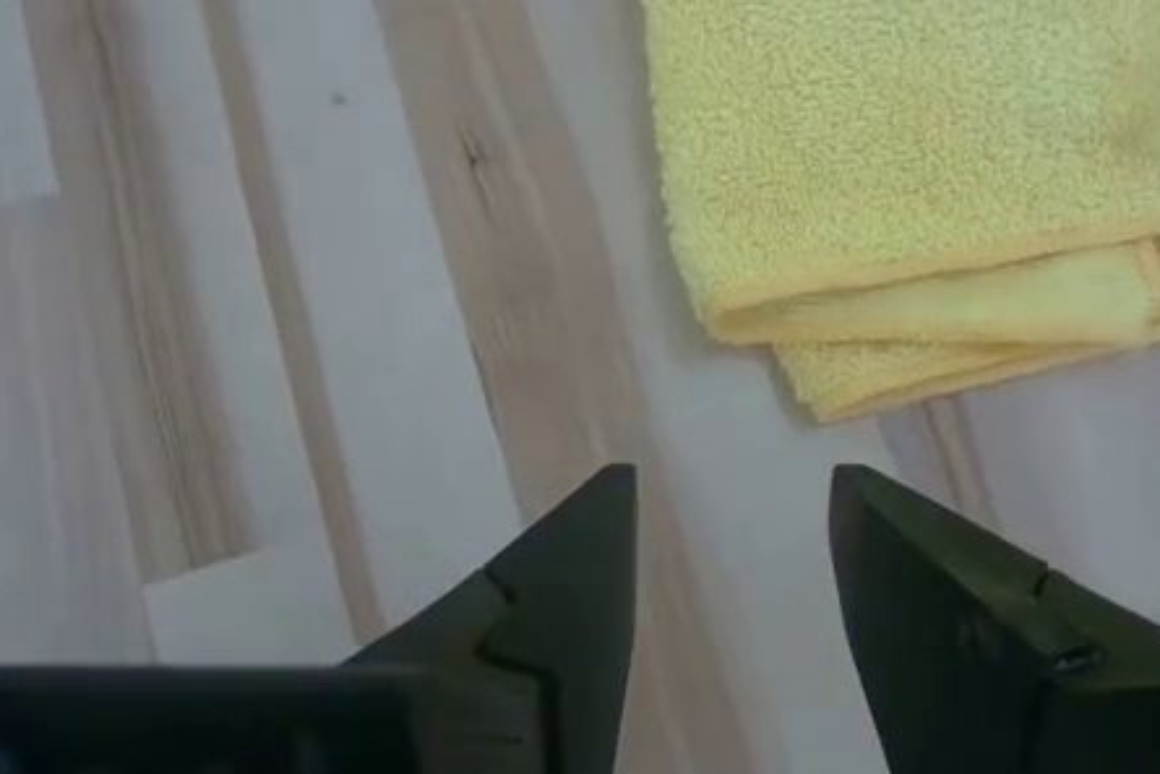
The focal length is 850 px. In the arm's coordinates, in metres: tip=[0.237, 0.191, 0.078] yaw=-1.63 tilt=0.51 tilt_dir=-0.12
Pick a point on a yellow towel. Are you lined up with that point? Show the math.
Yellow towel: pixel (973, 100)
Where the gripper would land: (687, 486)
Error right in the picture ≈ 0.072 m
Error up in the picture ≈ 0.097 m
Picture right, in the arm's axes = (cos(yaw), sin(yaw)) = (cos(-1.63), sin(-1.63)) = (-0.059, -0.998)
Picture up, in the arm's axes = (-sin(yaw), cos(yaw)) = (0.998, -0.059)
Move = error right × picture right + error up × picture up = 0.072 × (-0.059, -0.998) + 0.097 × (0.998, -0.059) = (0.093, -0.078) m
New position = tip + move = (0.237, 0.191) + (0.093, -0.078) = (0.330, 0.113) m
Length of the move = √(0.093² + (-0.078)²) = 0.121 m
Lined up (within 0.02 m)? 0.121 ≥ 0.02, so no
